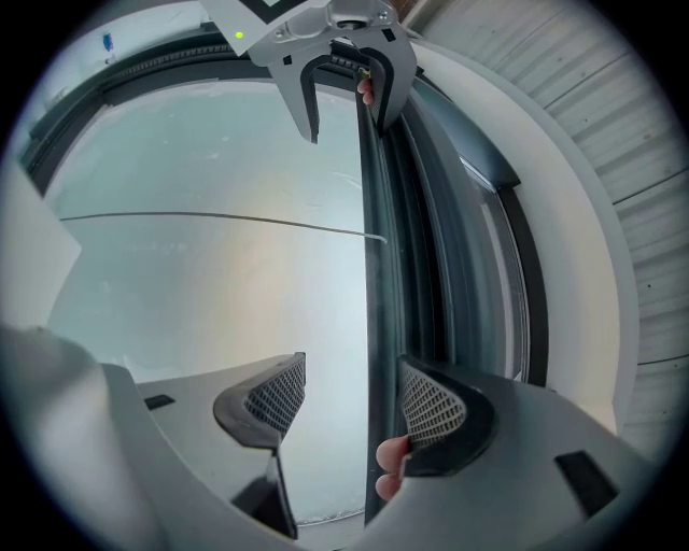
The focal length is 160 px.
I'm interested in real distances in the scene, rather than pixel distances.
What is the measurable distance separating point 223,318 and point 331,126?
315mm

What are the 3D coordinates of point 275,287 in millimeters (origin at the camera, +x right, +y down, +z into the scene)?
(-70, 11, 149)

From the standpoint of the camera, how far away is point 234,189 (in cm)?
14.2

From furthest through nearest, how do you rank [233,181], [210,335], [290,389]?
1. [233,181]
2. [210,335]
3. [290,389]

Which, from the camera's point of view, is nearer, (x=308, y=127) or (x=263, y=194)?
(x=308, y=127)

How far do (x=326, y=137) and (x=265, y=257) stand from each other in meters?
0.21

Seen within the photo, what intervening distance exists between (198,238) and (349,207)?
0.17 meters

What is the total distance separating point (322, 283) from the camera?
0.543 ft

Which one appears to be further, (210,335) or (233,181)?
(233,181)

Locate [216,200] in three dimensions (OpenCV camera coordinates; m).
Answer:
(-0.137, -0.079, 0.134)

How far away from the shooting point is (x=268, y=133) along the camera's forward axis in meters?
0.17

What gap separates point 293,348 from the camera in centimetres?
14.8

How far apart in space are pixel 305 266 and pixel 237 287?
0.228 feet

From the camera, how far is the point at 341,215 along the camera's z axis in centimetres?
18.3

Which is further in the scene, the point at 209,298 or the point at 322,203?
the point at 322,203

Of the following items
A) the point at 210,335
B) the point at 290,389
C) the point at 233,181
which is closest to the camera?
the point at 290,389

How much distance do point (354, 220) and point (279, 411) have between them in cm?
19.0

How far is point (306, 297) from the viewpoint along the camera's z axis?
0.16m

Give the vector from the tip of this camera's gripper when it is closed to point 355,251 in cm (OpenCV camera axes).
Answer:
(1.6, -8.1, 7.6)

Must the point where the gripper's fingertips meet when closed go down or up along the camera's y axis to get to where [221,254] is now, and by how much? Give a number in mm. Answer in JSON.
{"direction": "up", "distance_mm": 74}

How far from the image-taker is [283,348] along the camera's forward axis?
5.76 inches

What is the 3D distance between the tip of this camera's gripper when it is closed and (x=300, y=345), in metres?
0.06

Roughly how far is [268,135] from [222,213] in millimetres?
138

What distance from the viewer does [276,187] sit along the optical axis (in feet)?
0.52

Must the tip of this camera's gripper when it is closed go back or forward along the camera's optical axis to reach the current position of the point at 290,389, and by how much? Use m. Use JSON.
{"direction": "back", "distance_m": 0.025}

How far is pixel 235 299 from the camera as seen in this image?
0.13 metres

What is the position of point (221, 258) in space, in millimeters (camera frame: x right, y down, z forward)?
(-122, -17, 133)
